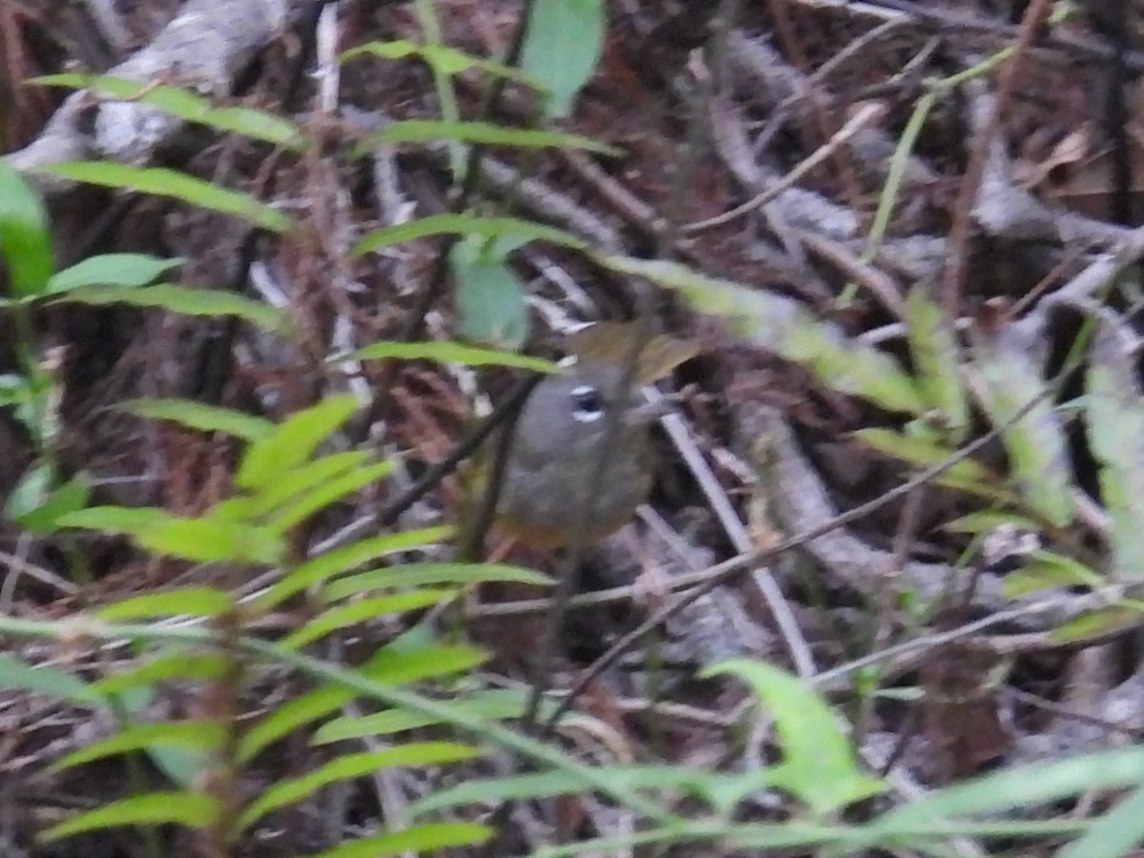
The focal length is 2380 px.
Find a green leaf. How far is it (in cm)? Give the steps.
Position in the image: (786, 333)
Opposite edges: (594, 253), (926, 406)
Apparent size = sqrt((926 - 594)^2 + (406 - 253)^2) = 366 px
True size: about 8.3 cm
Depth = focal length * true size / apparent size = 2380 * 8.3 / 366 = 54.0 cm
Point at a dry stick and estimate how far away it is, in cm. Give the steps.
Position in the image: (767, 555)
Opposite edges: (543, 733), (1070, 367)
Apparent size = sqrt((1070 - 543)^2 + (733 - 367)^2) = 642 px
True size: about 14.3 cm
Depth = focal length * true size / apparent size = 2380 * 14.3 / 642 = 53.0 cm
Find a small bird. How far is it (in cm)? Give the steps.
Position in the image: (580, 437)
Opposite edges: (530, 544), (658, 337)
Apparent size = sqrt((658 - 530)^2 + (544 - 337)^2) = 243 px
True size: about 7.6 cm
Depth = focal length * true size / apparent size = 2380 * 7.6 / 243 = 74.4 cm
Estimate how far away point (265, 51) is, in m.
0.76
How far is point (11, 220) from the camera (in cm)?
55.4
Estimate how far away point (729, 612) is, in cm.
69.3
